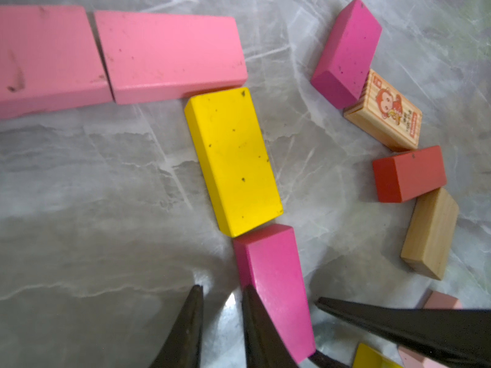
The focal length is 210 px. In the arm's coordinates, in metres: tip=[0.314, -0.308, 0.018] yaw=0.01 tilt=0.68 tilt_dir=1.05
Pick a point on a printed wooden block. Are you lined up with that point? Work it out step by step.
Printed wooden block: pixel (385, 117)
Going straight down, the gripper lands at: (217, 292)
Gap right in the picture ≈ 0.112 m
Gap up in the picture ≈ 0.094 m
Picture right, in the arm's axes = (cos(yaw), sin(yaw)) = (cos(0.01), sin(0.01)) = (1.000, 0.010)
Picture up, in the arm's axes = (-sin(yaw), cos(yaw)) = (-0.010, 1.000)
Move = gap right × picture right + gap up × picture up = 0.112 × (1.000, 0.010) + 0.094 × (-0.010, 1.000) = (0.111, 0.095) m
New position = tip + move = (0.314, -0.308) + (0.111, 0.095) = (0.425, -0.213) m
Length of the move = √(0.111² + 0.095²) = 0.146 m
Lined up (within 0.02 m)? 0.146 ≥ 0.02, so no
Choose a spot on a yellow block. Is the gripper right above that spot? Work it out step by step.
Yellow block: pixel (233, 159)
Going straight down, the gripper lands at: (217, 292)
Gap right in the picture ≈ 0.003 m
Gap up in the picture ≈ 0.059 m
Picture right, in the arm's axes = (cos(yaw), sin(yaw)) = (cos(0.01), sin(0.01)) = (1.000, 0.010)
Picture up, in the arm's axes = (-sin(yaw), cos(yaw)) = (-0.010, 1.000)
Move = gap right × picture right + gap up × picture up = 0.003 × (1.000, 0.010) + 0.059 × (-0.010, 1.000) = (0.002, 0.059) m
New position = tip + move = (0.314, -0.308) + (0.002, 0.059) = (0.316, -0.249) m
Length of the move = √(0.002² + 0.059²) = 0.059 m
Lined up (within 0.02 m)? 0.059 ≥ 0.02, so no
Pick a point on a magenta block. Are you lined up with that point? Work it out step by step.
Magenta block: pixel (273, 286)
Going straight down, the gripper lands at: (217, 292)
Gap right in the picture ≈ 0.022 m
Gap up in the picture ≈ 0.005 m
Picture right, in the arm's axes = (cos(yaw), sin(yaw)) = (cos(0.01), sin(0.01)) = (1.000, 0.010)
Picture up, in the arm's axes = (-sin(yaw), cos(yaw)) = (-0.010, 1.000)
Move = gap right × picture right + gap up × picture up = 0.022 × (1.000, 0.010) + 0.005 × (-0.010, 1.000) = (0.022, 0.005) m
New position = tip + move = (0.314, -0.308) + (0.022, 0.005) = (0.336, -0.303) m
Length of the move = √(0.022² + 0.005²) = 0.023 m
Lined up (within 0.02 m)? 0.023 ≥ 0.02, so no
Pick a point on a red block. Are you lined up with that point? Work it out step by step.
Red block: pixel (410, 174)
Going straight down, the gripper lands at: (217, 292)
Gap right in the picture ≈ 0.137 m
Gap up in the picture ≈ 0.060 m
Picture right, in the arm's axes = (cos(yaw), sin(yaw)) = (cos(0.01), sin(0.01)) = (1.000, 0.010)
Picture up, in the arm's axes = (-sin(yaw), cos(yaw)) = (-0.010, 1.000)
Move = gap right × picture right + gap up × picture up = 0.137 × (1.000, 0.010) + 0.060 × (-0.010, 1.000) = (0.136, 0.061) m
New position = tip + move = (0.314, -0.308) + (0.136, 0.061) = (0.450, -0.247) m
Length of the move = √(0.136² + 0.061²) = 0.149 m
Lined up (within 0.02 m)? 0.149 ≥ 0.02, so no
